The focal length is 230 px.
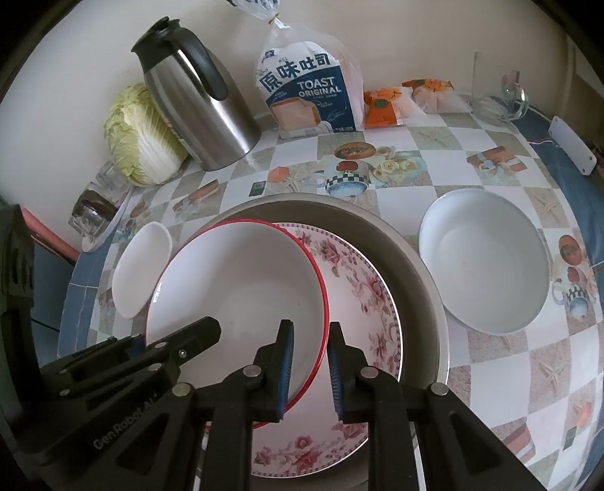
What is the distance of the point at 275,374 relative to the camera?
0.246 feet

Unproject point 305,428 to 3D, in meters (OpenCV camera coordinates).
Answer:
(0.002, 0.118, 0.116)

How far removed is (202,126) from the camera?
11.53 inches

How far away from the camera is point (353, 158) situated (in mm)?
273

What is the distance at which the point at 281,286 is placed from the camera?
0.147 m

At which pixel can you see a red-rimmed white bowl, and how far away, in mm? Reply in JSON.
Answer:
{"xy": [242, 287], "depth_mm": 159}

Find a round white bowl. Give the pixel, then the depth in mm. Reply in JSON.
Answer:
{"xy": [484, 260], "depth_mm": 147}

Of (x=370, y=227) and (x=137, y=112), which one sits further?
(x=137, y=112)

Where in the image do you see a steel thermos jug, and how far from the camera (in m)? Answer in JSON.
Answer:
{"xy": [204, 113], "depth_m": 0.279}

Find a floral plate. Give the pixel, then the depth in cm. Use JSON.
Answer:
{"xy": [359, 287], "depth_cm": 14.8}

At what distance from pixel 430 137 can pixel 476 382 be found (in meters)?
0.293

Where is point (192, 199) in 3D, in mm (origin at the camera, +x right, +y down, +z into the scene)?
(-175, -77, 338)

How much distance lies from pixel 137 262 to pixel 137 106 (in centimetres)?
25.8

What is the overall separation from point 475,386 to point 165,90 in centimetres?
48.5

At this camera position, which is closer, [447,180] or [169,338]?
[169,338]

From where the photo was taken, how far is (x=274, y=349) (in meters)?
0.090

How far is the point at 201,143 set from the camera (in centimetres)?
31.5

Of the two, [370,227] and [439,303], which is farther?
[370,227]

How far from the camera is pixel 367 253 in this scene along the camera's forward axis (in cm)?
14.6

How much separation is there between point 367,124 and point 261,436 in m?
0.366

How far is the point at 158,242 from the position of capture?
0.811 feet

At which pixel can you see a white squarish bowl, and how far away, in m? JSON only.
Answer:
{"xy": [140, 268], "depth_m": 0.250}

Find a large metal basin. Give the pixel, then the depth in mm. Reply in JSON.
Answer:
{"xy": [412, 257], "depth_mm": 131}
